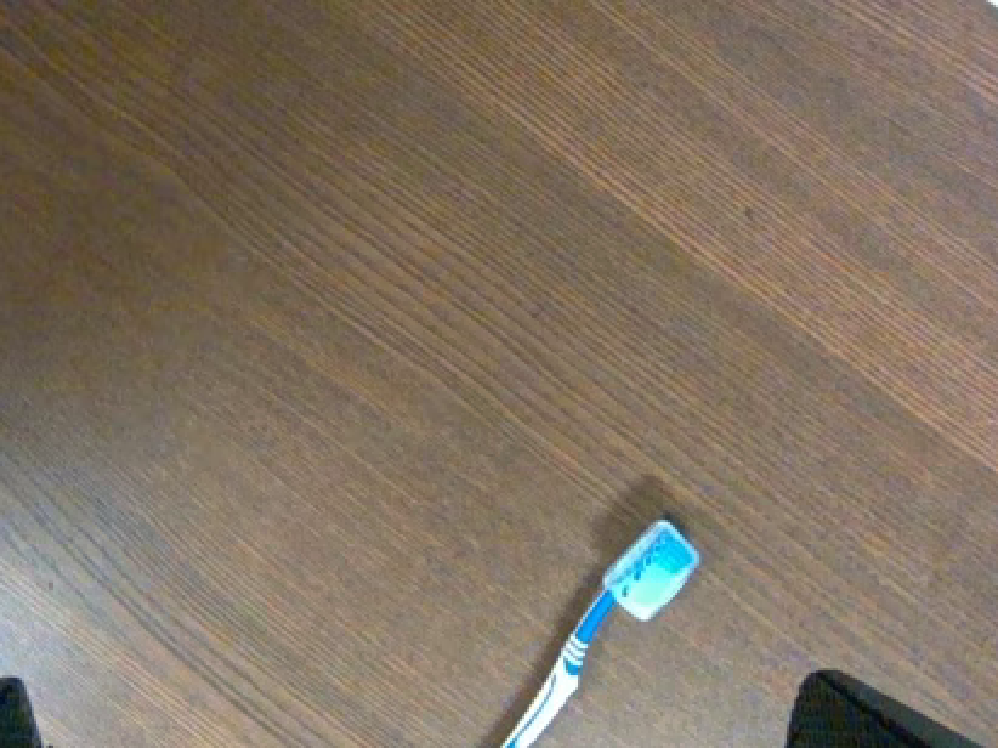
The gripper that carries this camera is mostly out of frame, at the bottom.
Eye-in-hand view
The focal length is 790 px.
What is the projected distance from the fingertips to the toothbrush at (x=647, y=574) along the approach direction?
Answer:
Around 189 mm forward.
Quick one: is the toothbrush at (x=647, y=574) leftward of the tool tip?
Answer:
no
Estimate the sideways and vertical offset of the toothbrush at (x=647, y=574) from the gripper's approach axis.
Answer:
Shift 89 mm right and 116 mm down.
